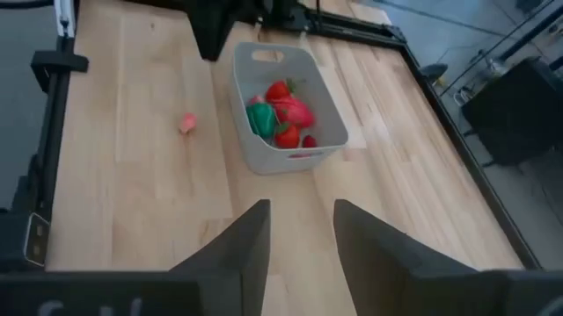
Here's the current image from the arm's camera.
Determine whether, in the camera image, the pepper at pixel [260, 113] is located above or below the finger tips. Above.
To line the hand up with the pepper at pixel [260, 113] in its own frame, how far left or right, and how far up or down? 3.8cm left, 2.8cm down.
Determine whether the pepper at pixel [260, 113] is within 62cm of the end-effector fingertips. Yes.
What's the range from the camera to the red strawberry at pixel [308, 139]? 46.3cm.
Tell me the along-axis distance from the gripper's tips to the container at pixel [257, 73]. 39.9cm.
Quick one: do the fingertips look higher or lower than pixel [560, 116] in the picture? Lower.
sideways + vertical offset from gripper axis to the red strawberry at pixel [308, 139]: 3.6cm right, 7.6cm down.
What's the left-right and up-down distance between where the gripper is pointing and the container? 4.7cm left, 2.4cm up.
